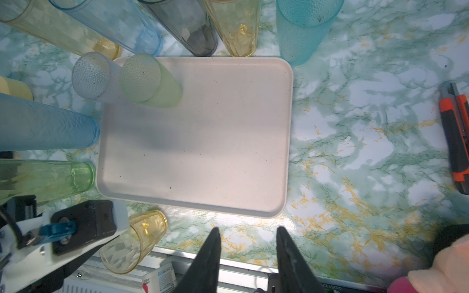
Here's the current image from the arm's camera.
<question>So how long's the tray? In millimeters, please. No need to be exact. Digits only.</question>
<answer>385</answer>
